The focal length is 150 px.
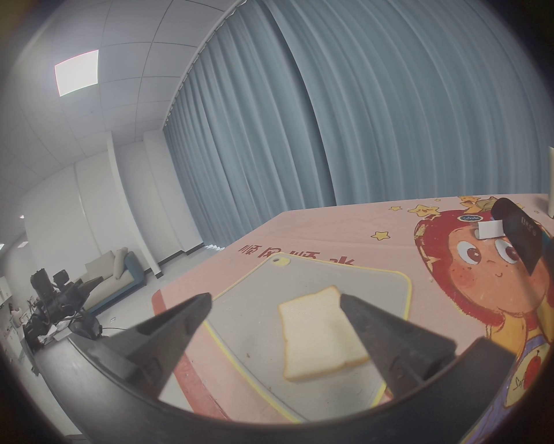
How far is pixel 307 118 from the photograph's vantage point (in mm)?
875

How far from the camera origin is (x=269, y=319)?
167mm

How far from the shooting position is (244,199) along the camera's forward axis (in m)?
1.667

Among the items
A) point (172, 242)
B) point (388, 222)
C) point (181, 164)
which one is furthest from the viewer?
point (172, 242)

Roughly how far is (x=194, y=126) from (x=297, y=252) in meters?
2.335

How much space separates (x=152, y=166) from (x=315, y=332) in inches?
149.07

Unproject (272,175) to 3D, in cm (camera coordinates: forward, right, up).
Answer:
(131.6, -4.2, 41.5)

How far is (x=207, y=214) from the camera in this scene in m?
2.464

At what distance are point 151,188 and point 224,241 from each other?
212.3 centimetres

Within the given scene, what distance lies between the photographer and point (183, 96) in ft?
5.379

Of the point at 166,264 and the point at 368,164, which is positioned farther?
the point at 166,264

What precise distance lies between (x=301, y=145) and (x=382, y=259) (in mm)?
995

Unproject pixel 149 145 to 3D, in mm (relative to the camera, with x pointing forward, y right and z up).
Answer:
(2407, -2746, 1638)

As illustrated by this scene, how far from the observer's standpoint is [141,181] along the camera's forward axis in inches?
97.71

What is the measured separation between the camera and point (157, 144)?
2.521 m

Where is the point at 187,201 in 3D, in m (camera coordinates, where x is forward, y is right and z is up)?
(2.888, -1.886, 0.434)

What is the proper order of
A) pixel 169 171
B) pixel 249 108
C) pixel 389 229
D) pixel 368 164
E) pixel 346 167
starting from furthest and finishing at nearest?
pixel 169 171 > pixel 249 108 > pixel 346 167 > pixel 368 164 > pixel 389 229

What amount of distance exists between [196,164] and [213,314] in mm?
2406

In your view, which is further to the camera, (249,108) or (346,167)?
(249,108)

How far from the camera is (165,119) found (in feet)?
7.444

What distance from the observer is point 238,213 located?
73.08 inches

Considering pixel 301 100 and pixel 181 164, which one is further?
pixel 181 164

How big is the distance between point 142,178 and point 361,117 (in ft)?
12.662
